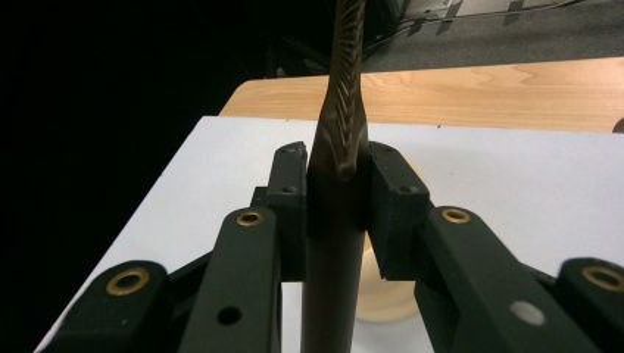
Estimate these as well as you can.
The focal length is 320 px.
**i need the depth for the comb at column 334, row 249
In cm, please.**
9.3 centimeters

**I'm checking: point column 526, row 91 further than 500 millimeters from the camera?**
no

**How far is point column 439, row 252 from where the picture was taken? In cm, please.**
6.6 centimeters

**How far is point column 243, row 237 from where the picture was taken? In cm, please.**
6.8 centimeters

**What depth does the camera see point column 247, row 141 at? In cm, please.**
44.7 centimeters

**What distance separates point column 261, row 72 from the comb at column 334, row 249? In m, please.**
1.344 meters

